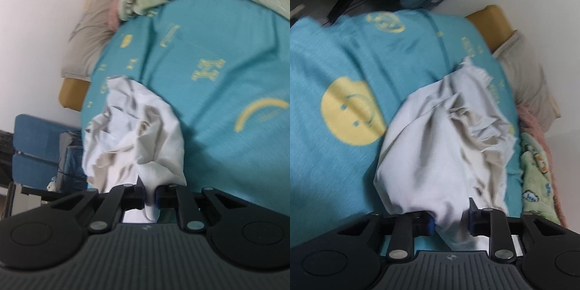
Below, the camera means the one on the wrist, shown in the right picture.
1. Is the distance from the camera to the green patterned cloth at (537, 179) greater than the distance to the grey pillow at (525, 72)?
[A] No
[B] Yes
[A] No
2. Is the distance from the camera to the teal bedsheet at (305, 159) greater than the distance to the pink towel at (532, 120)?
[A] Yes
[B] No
[B] No
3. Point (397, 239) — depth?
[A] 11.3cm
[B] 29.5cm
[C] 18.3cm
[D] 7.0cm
[D] 7.0cm
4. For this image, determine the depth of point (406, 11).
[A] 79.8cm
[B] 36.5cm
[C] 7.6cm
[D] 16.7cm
[B] 36.5cm
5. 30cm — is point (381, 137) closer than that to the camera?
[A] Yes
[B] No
[A] Yes
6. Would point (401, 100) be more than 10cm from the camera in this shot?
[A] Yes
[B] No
[A] Yes
